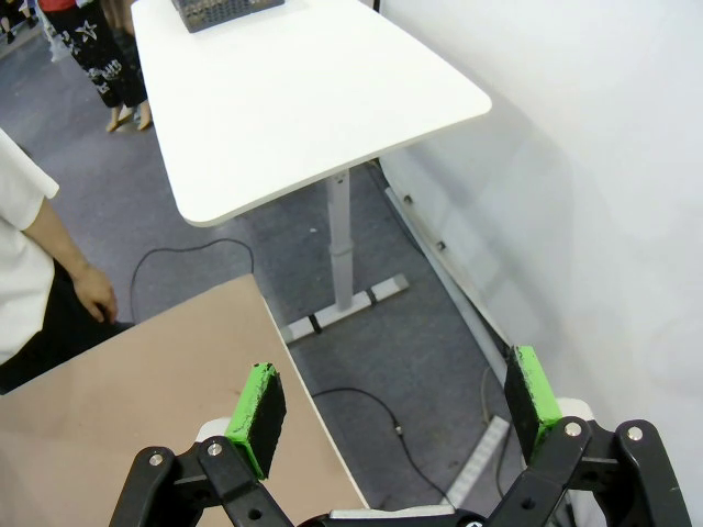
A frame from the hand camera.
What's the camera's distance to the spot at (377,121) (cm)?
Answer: 64
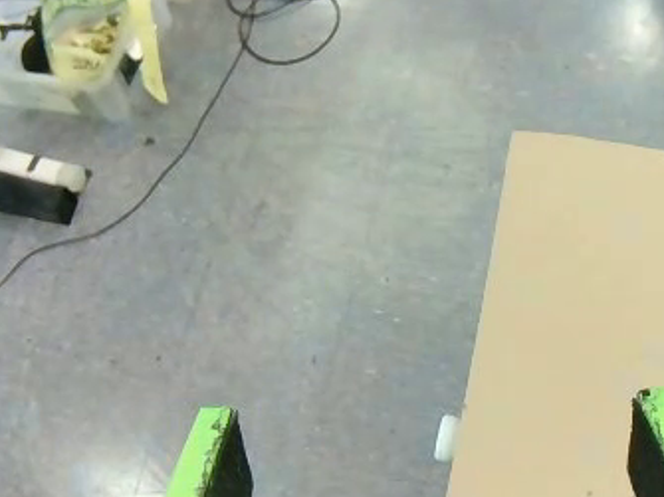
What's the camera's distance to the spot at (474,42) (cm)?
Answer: 167
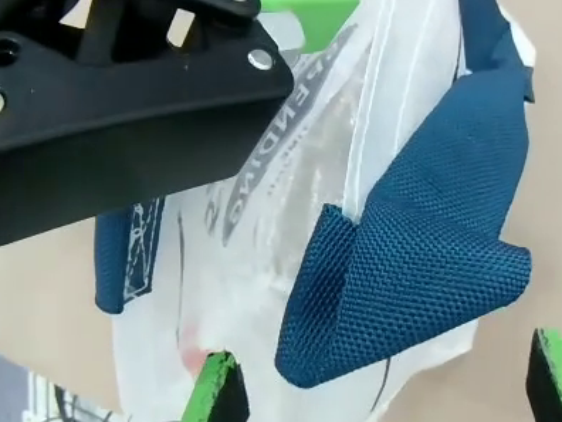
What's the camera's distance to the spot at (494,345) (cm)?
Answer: 35
